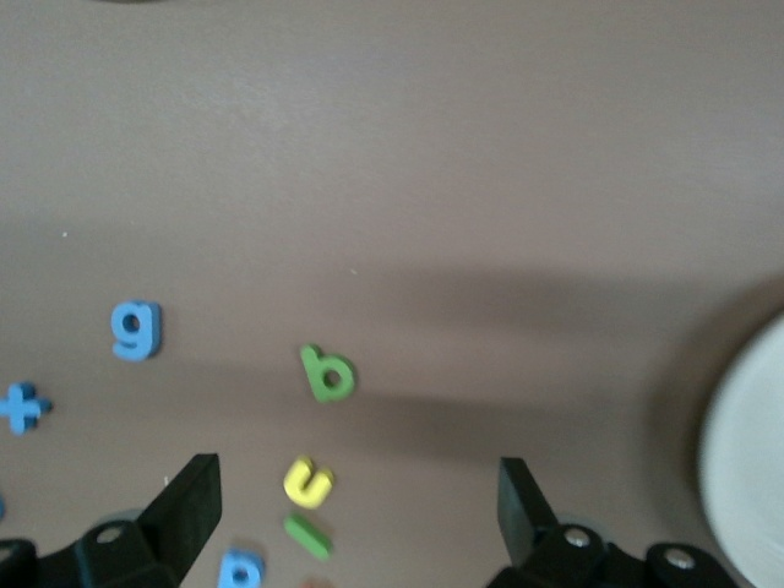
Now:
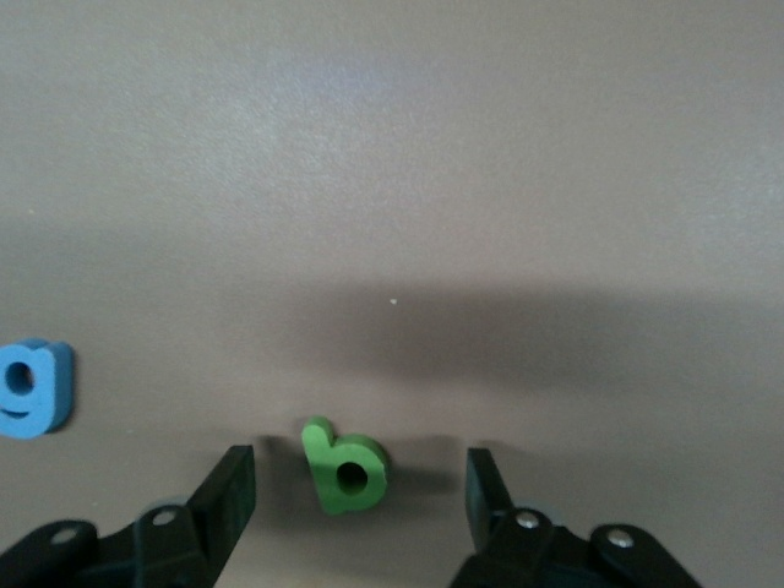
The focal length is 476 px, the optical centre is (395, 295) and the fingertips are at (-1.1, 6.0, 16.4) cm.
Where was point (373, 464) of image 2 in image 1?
[345, 371]
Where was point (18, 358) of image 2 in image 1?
[130, 311]
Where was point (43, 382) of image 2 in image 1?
[144, 326]
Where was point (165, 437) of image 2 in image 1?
[219, 359]
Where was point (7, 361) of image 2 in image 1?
[123, 313]
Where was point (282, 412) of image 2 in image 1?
[289, 340]
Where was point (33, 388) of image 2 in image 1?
[139, 330]
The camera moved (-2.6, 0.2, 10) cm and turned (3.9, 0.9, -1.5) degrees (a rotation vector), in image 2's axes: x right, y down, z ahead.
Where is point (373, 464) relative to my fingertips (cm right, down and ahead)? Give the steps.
Match in image 1: (345, 371)
Lens distortion: small
Corrected for the turn = (345, 371) rotated by (-3.9, -0.9, 1.5) degrees = (334, 403)
Shift in y = 403 - 464 = -61 px
Pixels from centre = 403 - 295 = 108 px
Depth = (focal length · move down - pixels from centre · move ahead) / shift = (476 · 0.2 - 108 · 10) / (-61) = (95.2 - 1080) / (-61) = -984.8 / (-61) = 16.1 cm
Right of the camera = (x - centre x) · depth / focal length = (373 - 395) · 16.1 / 476 = -0.7 cm
Down from the camera = (y - centre y) · depth / focal length = (464 - 295) · 16.1 / 476 = 5.7 cm
Offset = (right, down, depth) - fingertips = (-0.7, 5.7, 16.1) - (-1.1, 6.0, 16.4) = (0.4, -0.3, -0.3) cm
Between the fingers? yes
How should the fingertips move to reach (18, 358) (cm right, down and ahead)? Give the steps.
Match in image 1: (130, 311)
Lens distortion: small
Corrected for the turn = (130, 311) rotated by (-3.9, -0.9, 1.5) degrees = (118, 337)
Shift in x = 118 - 18 = 100 px
Pixels from centre = 118 - 395 = -277 px
Depth = (focal length · move right - pixels from centre · move ahead) / shift = (476 · (-2.6) - (-277) · 10) / 100 = (-1237.6 - (-2770)) / 100 = 1532.4 / 100 = 15.3 cm
Right of the camera ≈ -12.3 cm
Down from the camera ≈ 2.0 cm
Offset = (right, down, depth) - fingertips = (-12.3, 2.0, 15.3) - (-1.1, 6.0, 16.4) = (-11.2, -4.0, -1.1) cm
Between the fingers? no
